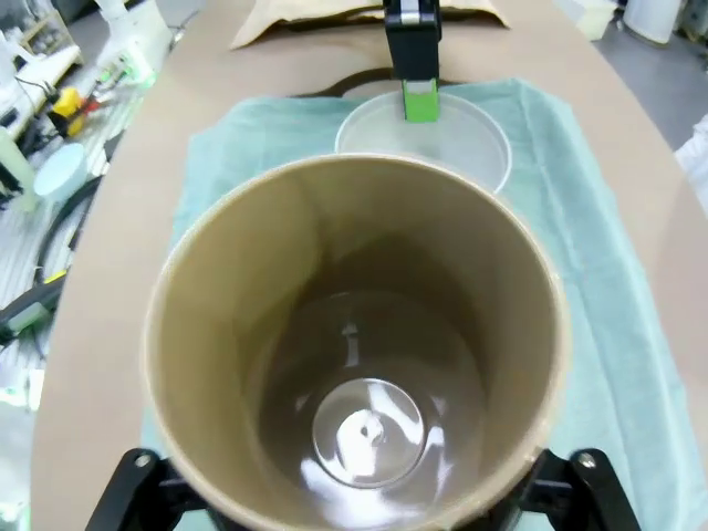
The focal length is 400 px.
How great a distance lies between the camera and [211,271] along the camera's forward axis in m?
0.11

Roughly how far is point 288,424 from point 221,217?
8.6 cm

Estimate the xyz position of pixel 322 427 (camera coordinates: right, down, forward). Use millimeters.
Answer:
(-15, 62, 155)

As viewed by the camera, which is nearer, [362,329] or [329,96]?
[362,329]

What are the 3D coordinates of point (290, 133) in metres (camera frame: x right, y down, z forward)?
(-0.059, -0.122, 0.328)

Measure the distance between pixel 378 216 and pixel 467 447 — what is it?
0.289 feet

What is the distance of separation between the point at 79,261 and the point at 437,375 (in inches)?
12.95

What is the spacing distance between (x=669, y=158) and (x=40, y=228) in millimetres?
892

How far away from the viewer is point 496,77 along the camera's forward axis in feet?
1.20

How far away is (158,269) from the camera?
290 millimetres

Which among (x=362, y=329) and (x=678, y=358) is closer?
(x=362, y=329)

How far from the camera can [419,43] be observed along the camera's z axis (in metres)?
0.19

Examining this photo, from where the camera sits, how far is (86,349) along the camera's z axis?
0.858 ft

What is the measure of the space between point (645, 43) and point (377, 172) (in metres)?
3.26

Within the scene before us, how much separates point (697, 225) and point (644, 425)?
0.661 ft

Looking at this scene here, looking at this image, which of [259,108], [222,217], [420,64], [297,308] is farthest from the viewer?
[259,108]

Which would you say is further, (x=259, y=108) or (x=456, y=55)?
(x=456, y=55)

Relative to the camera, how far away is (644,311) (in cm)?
21.1

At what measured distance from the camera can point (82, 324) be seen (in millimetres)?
272

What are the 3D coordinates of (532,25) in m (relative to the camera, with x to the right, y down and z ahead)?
(0.230, -0.330, 0.426)

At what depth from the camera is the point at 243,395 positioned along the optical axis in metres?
0.13

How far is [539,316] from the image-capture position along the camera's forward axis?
9.5cm

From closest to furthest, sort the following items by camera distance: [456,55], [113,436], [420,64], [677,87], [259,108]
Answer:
[420,64]
[113,436]
[259,108]
[456,55]
[677,87]
